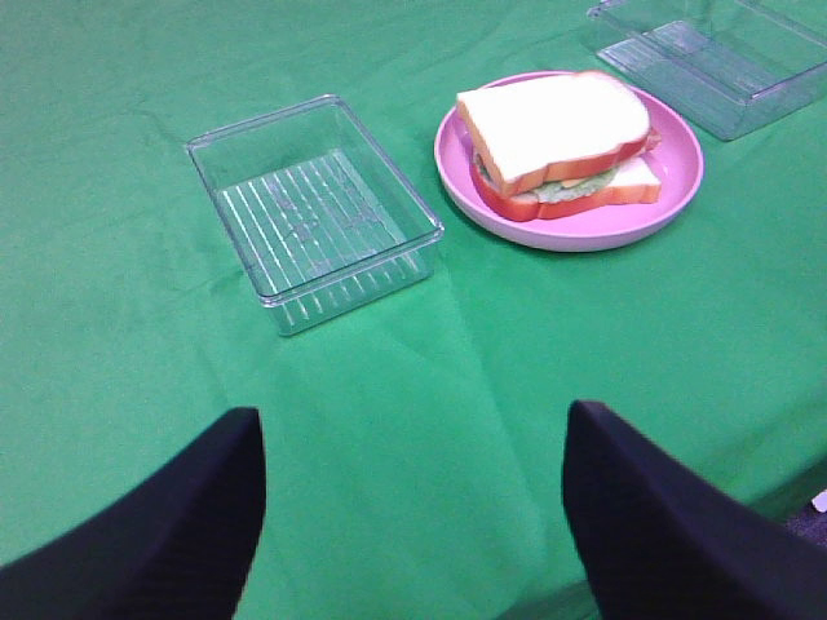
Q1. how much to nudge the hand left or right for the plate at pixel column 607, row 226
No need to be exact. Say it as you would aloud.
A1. right: sixteen centimetres

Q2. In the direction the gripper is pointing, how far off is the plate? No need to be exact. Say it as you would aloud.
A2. thirty-seven centimetres

